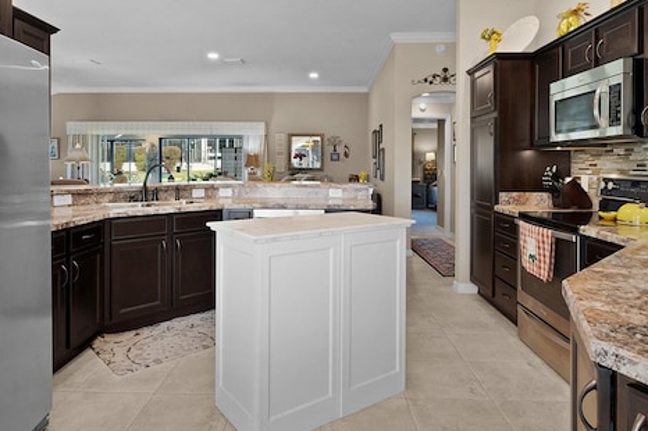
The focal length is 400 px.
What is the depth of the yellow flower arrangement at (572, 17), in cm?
307.8
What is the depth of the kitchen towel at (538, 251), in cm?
260.0
